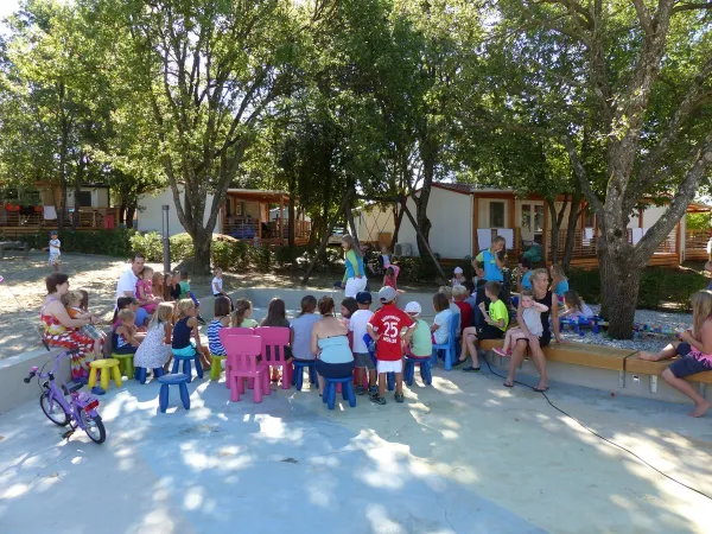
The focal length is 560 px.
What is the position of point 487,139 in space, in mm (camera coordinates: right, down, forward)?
(2767, -2692, 11750)

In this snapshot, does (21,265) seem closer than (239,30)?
No

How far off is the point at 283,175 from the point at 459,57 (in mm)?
10935

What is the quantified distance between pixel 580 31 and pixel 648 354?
5167 mm

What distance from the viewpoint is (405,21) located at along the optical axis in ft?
49.1

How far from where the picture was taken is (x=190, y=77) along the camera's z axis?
1486 centimetres

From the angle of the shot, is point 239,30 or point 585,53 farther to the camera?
point 239,30

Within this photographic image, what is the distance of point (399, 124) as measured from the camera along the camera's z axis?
15.9m

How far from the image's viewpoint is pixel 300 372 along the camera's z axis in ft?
21.4

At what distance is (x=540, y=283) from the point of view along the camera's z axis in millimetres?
6766

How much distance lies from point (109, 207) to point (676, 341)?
105ft

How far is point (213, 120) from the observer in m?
14.6

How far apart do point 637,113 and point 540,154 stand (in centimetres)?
660

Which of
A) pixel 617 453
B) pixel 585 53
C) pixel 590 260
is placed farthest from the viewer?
pixel 590 260

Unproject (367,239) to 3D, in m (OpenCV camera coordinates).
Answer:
(0.57, -1.42, 28.27)

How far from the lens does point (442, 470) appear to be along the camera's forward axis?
4.29m

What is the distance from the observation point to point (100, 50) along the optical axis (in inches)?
520

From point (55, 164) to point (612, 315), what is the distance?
80.0 ft

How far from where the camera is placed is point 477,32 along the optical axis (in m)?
10.1

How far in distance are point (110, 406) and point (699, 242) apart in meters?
32.2

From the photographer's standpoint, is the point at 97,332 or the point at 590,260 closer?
the point at 97,332

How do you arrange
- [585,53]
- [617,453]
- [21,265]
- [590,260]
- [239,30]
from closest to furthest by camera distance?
[617,453]
[585,53]
[239,30]
[21,265]
[590,260]

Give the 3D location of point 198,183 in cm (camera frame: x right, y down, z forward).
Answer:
(-455, -242, 1609)
